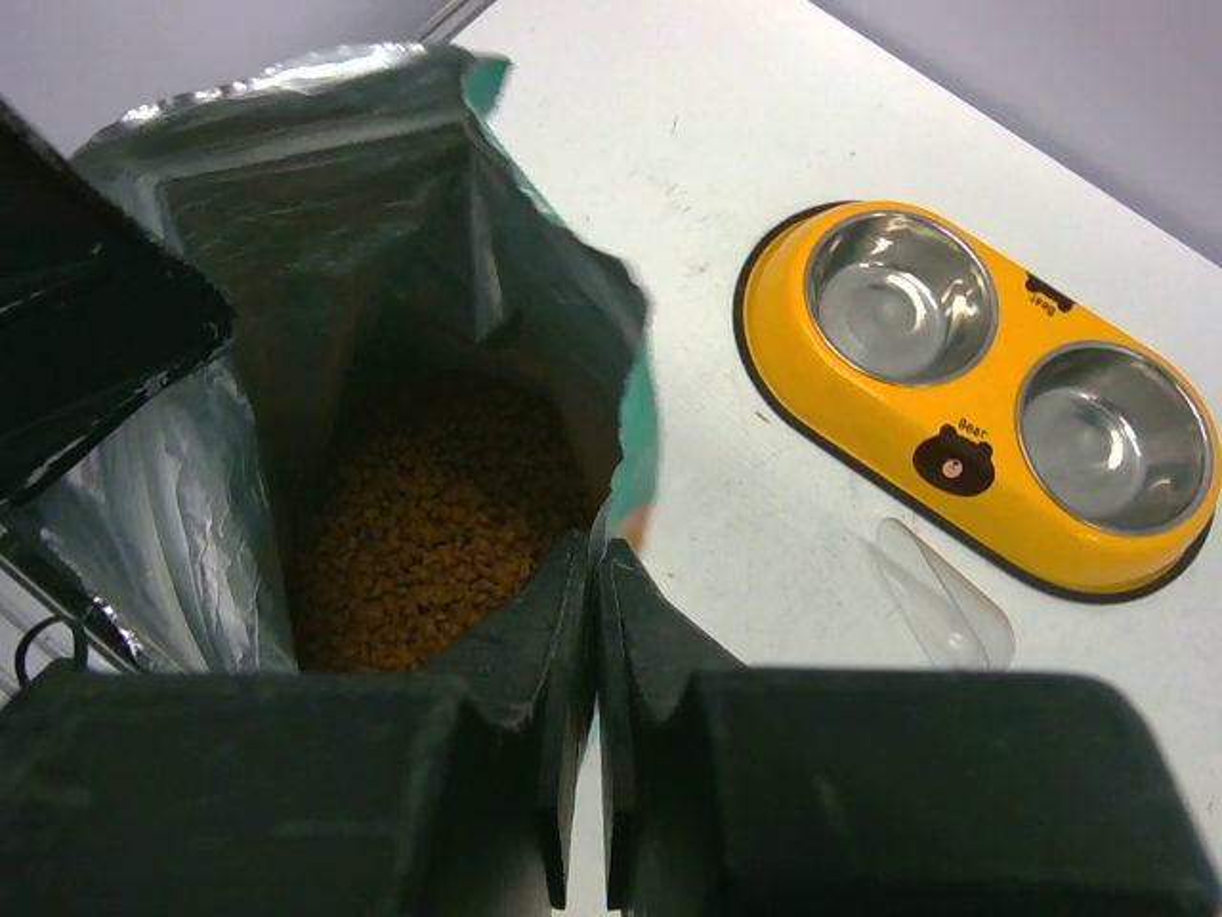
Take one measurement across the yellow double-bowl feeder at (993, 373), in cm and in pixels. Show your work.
Physical size ≈ 18.7 cm
Opposite edges: (910, 503), (1050, 286)
Size in pixels = √((1050 - 910)² + (503 - 286)²) = 258 px
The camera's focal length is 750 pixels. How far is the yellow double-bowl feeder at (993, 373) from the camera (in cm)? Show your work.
Depth = focal length · physical size / size in pixels = 750 · 18.7 / 258 = 54.4 cm
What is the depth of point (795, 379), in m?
0.527
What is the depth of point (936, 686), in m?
0.033
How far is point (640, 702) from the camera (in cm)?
6.8
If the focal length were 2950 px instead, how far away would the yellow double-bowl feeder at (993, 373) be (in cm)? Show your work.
Depth = focal length · physical size / size in pixels = 2950 · 18.7 / 258 = 213.8 cm
